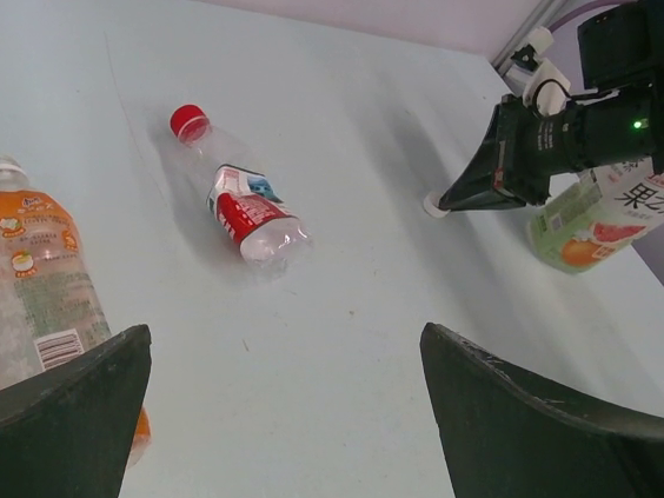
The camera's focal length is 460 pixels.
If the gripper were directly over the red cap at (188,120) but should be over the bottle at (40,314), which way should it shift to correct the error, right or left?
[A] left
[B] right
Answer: [A] left
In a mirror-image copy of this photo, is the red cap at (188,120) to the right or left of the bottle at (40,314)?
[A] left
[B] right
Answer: [A] left
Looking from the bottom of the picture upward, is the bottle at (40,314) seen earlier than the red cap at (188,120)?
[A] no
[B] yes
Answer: [B] yes
